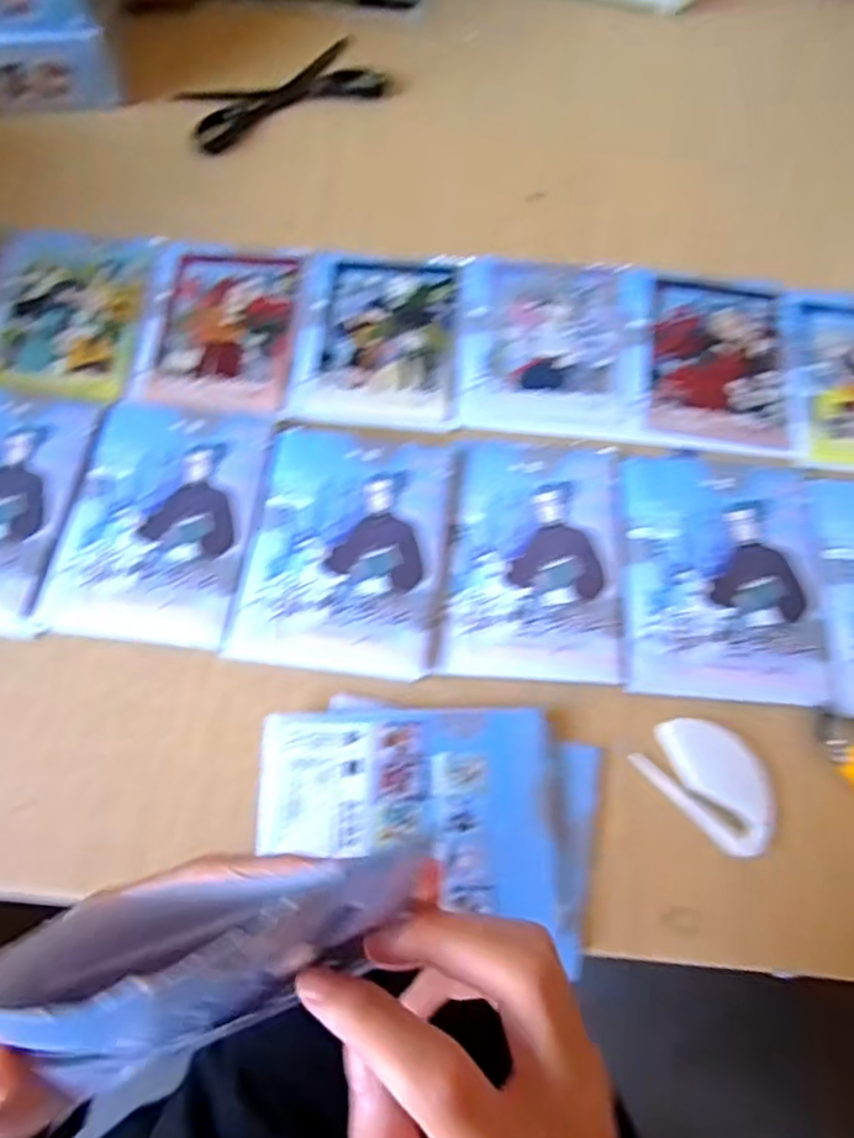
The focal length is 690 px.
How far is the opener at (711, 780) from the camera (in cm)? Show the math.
Endpoints: (656, 726), (773, 837)
Actual size ≈ 8.4 cm
Apparent size = sqrt((773 - 656)^2 + (837 - 726)^2) = 161 px
Depth = focal length * actual size / apparent size = 690 * 8.4 / 161 = 36.0 cm
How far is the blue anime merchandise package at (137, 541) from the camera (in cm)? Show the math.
Endpoints: (180, 410), (127, 642)
Actual size ≈ 14.1 cm
Apparent size = sqrt((180 - 127)^2 + (642 - 410)^2) = 238 px
Depth = focal length * actual size / apparent size = 690 * 14.1 / 238 = 40.9 cm
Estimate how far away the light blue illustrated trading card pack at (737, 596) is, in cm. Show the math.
Endpoints: (725, 463), (725, 701)
Actual size ≈ 13.5 cm
Apparent size = 701 - 463 = 238 px
Depth = focal length * actual size / apparent size = 690 * 13.5 / 238 = 39.1 cm
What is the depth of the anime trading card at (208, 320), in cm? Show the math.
Endpoints: (233, 252), (206, 410)
Actual size ≈ 10.9 cm
Apparent size = sqrt((233 - 206)^2 + (410 - 252)^2) = 160 px
Depth = focal length * actual size / apparent size = 690 * 10.9 / 160 = 47.0 cm
